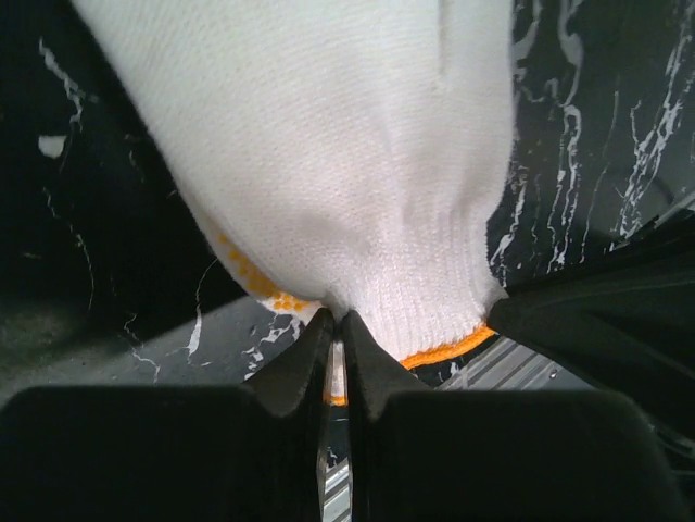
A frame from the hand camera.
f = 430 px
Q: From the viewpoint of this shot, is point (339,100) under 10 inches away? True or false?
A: true
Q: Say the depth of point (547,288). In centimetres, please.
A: 16.4 centimetres
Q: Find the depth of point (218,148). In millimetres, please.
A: 112 millimetres
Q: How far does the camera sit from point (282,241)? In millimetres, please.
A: 126 millimetres
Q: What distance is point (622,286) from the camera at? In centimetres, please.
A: 14.4 centimetres
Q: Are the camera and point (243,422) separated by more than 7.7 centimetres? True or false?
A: false
